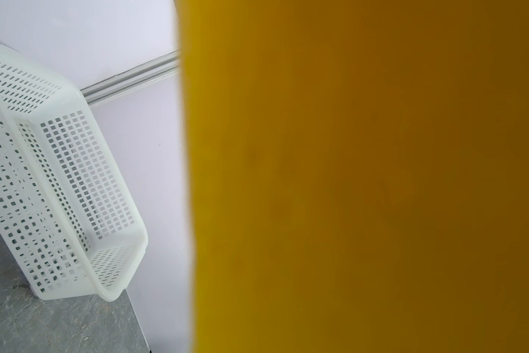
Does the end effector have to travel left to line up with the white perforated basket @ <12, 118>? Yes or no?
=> yes
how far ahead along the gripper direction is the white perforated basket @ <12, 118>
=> In the gripper's forward direction, the gap from the tips to the white perforated basket @ <12, 118> measures 23.7 cm.
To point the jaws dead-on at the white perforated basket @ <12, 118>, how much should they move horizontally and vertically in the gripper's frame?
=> Aligning the claw with the white perforated basket @ <12, 118> in the gripper's frame takes 26.2 cm to the left and 2.3 cm up.
